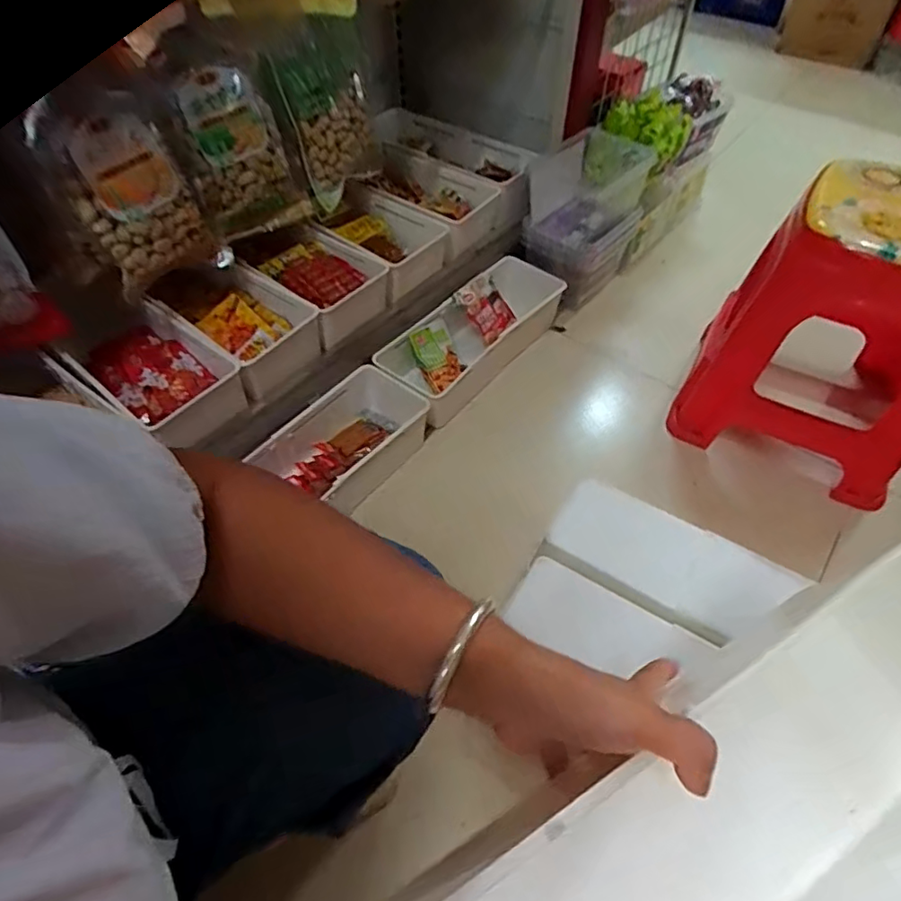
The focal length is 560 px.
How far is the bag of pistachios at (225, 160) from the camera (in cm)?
71.7
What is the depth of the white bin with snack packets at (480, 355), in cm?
101.6
